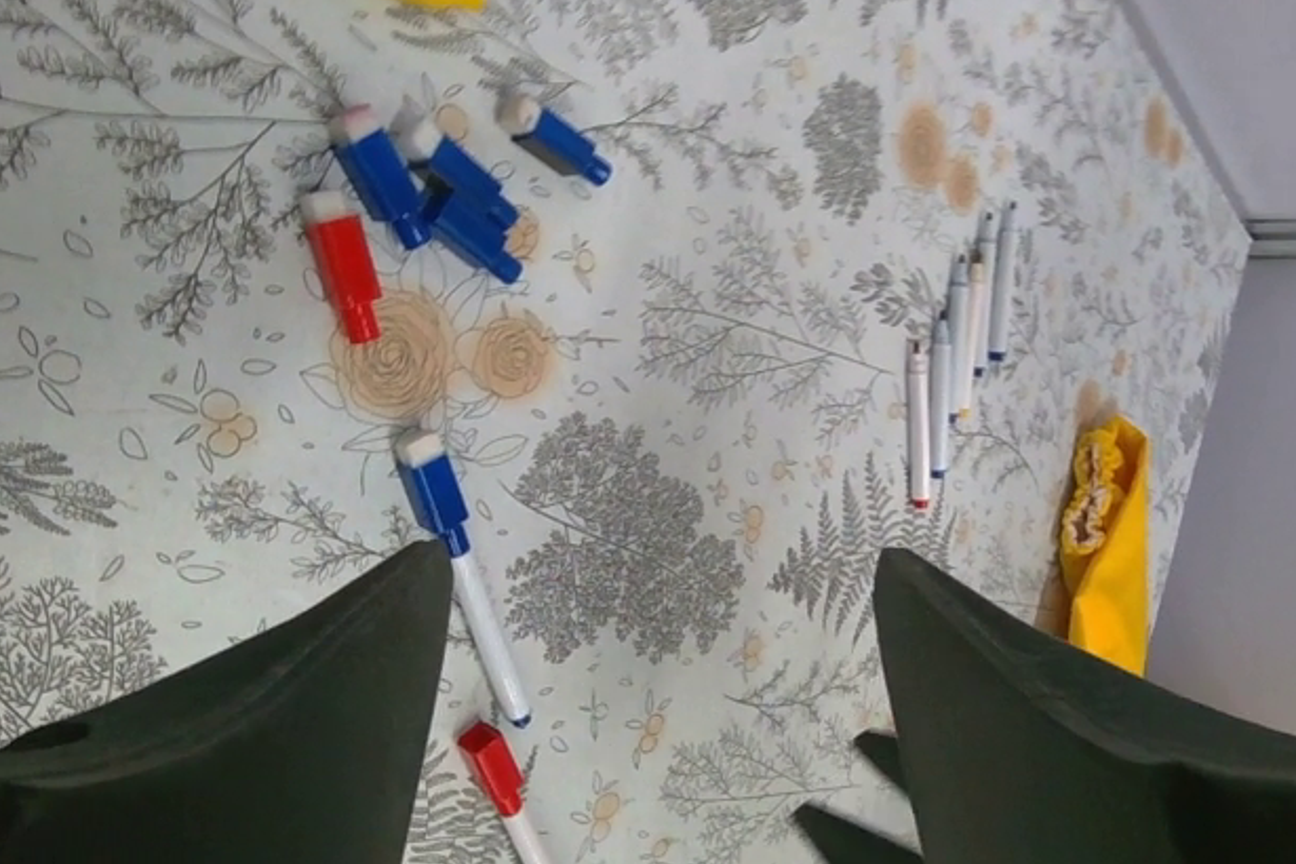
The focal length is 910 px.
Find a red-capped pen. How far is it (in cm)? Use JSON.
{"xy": [331, 222], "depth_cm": 24.1}
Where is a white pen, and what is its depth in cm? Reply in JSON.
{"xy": [915, 357], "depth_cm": 45.9}
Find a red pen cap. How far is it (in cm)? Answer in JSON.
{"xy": [487, 753], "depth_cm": 30.2}
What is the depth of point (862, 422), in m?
0.438
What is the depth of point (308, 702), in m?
0.091
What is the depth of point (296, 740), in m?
0.088
